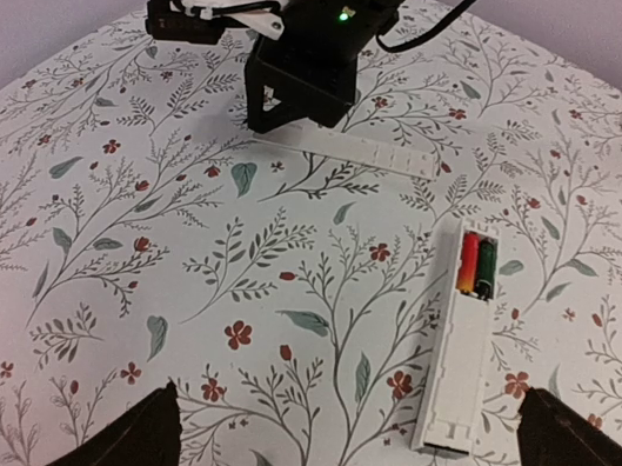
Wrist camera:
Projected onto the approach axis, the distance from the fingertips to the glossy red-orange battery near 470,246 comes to 15.1 centimetres.
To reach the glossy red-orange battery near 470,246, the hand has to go right.
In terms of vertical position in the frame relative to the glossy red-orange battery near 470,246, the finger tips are further down.
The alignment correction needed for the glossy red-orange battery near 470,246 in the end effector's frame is 7.6 centimetres to the right and 3.8 centimetres down.
